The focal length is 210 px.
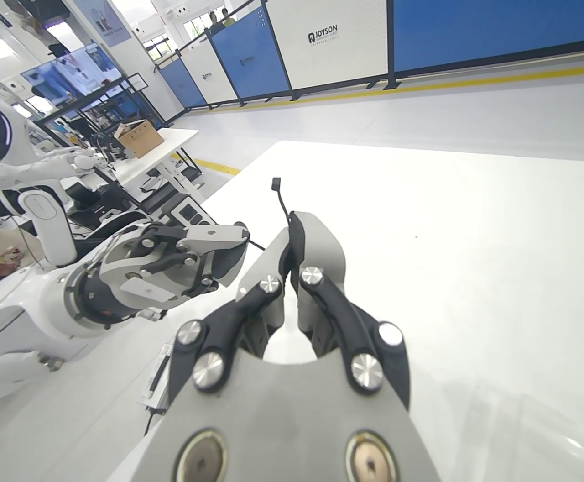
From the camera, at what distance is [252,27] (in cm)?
248.4

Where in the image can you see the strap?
[258, 245]

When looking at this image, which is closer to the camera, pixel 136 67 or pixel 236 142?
pixel 236 142

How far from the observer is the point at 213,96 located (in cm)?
381.0

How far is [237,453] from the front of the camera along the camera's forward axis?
45 mm

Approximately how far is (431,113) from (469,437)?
6.517ft

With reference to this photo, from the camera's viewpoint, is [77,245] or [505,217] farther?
[77,245]

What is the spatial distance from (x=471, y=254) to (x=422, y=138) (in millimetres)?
1519

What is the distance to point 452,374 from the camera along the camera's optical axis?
21.1 centimetres

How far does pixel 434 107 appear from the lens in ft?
5.411

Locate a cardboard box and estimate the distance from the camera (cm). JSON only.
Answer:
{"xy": [138, 133], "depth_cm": 136.2}

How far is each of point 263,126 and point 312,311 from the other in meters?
2.958

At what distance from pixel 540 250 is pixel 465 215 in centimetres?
8.9

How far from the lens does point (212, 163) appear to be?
249.2 cm

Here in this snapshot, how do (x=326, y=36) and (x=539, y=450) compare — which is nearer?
(x=539, y=450)

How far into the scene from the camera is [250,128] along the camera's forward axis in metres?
2.772

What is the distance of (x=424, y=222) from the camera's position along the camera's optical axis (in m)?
0.326

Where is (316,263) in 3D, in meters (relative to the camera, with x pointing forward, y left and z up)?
(0.094, -0.004, -0.017)

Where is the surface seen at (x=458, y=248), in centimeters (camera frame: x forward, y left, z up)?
(28.4, -21.3, -3.2)
